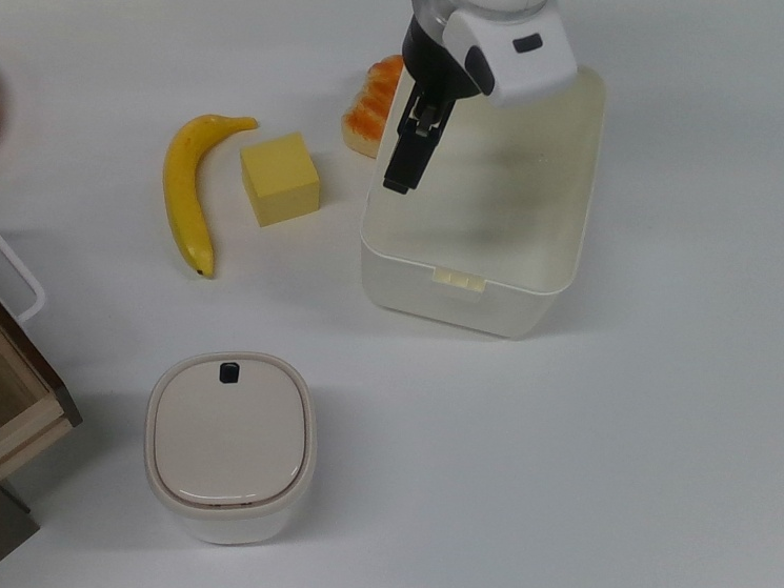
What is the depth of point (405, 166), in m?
0.741
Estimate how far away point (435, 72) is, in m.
0.678
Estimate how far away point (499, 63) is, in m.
0.610
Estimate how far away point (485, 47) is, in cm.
61.0
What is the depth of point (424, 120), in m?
0.704
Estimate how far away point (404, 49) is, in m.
0.700
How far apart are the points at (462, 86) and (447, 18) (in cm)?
7.3
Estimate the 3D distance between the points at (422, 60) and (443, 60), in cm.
1.9
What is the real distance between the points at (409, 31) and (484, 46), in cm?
9.1
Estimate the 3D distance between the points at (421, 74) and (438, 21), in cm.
6.2
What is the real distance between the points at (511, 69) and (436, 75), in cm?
8.2
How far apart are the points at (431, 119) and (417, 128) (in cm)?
2.8
